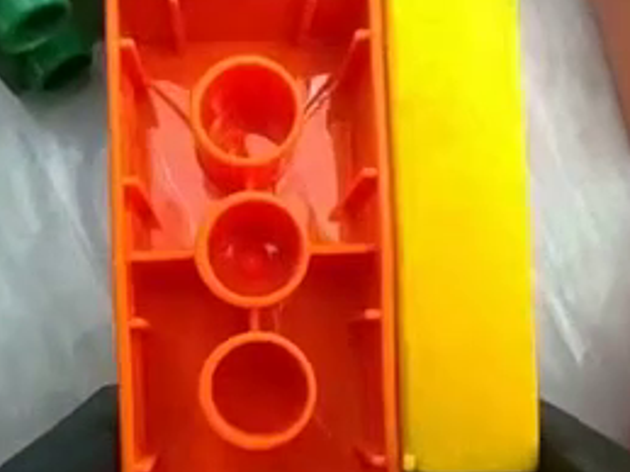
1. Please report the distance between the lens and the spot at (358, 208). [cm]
It's 8.7 cm away.
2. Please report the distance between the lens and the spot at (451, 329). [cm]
It's 8.2 cm away.
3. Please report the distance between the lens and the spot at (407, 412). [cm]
It's 8.1 cm away.
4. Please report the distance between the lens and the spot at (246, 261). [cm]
It's 8.6 cm away.
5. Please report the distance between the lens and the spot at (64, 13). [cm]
It's 8.2 cm away.
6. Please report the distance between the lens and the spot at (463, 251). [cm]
It's 8.3 cm away.
